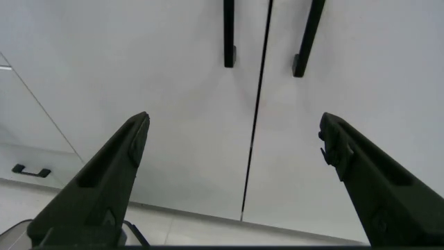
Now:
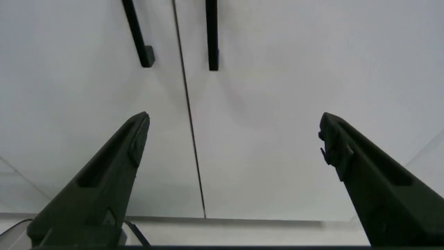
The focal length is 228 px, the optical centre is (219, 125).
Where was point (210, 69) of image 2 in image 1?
[294, 75]
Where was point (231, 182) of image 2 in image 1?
[277, 189]
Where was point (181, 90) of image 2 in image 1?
[254, 92]
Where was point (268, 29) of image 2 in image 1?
[363, 38]
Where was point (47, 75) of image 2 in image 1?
[129, 67]
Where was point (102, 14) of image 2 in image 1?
[199, 13]
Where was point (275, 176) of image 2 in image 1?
[325, 188]
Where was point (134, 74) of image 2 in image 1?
[213, 73]
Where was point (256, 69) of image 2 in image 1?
[337, 78]
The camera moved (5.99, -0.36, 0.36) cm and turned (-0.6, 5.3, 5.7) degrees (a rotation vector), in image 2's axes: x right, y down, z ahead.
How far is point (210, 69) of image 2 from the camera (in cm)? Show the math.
Match in image 1: (294, 75)
Lens distortion: small
Corrected for the turn = (294, 75) rotated by (0.6, -5.3, -5.7) degrees = (266, 68)
Shift in x = 266 - 210 = 56 px
Pixels from centre = 266 - 219 = 47 px
Depth = (focal length · move right - pixels from centre · move ahead) / shift = (228 · 5.99 - 47 · 0.36) / 56 = (1365.72 - 16.92) / 56 = 1348.8 / 56 = 24.1 cm
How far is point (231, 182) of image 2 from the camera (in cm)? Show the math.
Match in image 1: (277, 189)
Lens distortion: small
Corrected for the turn = (277, 189) rotated by (0.6, -5.3, -5.7) degrees = (261, 180)
Shift in x = 261 - 231 = 30 px
Pixels from centre = 261 - 219 = 42 px
Depth = (focal length · move right - pixels from centre · move ahead) / shift = (228 · 5.99 - 42 · 0.36) / 30 = (1365.72 - 15.12) / 30 = 1350.6 / 30 = 45.0 cm
